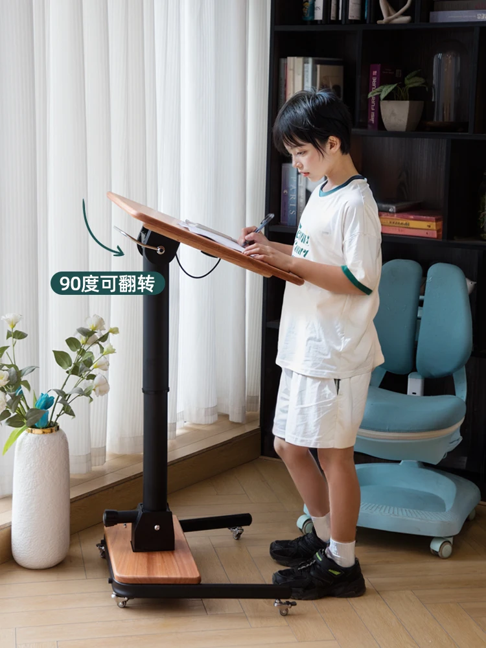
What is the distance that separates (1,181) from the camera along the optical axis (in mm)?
2209

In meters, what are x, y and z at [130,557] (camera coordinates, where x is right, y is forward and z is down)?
(-0.28, 2.12, 0.59)

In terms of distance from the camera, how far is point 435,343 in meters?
2.64

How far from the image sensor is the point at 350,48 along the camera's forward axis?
9.67 ft

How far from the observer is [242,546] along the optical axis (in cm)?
243

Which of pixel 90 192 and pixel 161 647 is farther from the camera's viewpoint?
pixel 90 192

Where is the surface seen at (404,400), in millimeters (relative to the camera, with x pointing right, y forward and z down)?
(479, 2514, 229)

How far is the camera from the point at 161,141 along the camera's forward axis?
2754 millimetres

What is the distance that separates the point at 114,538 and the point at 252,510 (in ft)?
1.94

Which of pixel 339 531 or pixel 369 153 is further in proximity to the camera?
pixel 369 153

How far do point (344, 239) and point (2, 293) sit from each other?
94cm

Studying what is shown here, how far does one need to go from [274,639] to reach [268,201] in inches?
59.6

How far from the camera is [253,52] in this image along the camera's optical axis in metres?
3.04

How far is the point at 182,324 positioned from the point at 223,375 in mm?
297

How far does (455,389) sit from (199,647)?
1296mm

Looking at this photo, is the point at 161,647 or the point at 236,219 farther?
the point at 236,219

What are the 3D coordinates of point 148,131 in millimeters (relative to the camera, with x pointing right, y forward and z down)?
(-298, 2650, -603)

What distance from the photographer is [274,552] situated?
2355 millimetres

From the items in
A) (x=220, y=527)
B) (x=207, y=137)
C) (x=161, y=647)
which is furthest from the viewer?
(x=207, y=137)

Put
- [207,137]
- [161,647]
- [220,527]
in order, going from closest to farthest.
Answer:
[161,647]
[220,527]
[207,137]

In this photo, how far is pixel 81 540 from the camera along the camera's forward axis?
243 cm

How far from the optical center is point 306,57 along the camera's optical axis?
9.27ft

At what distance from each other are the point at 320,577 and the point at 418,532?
0.40 metres
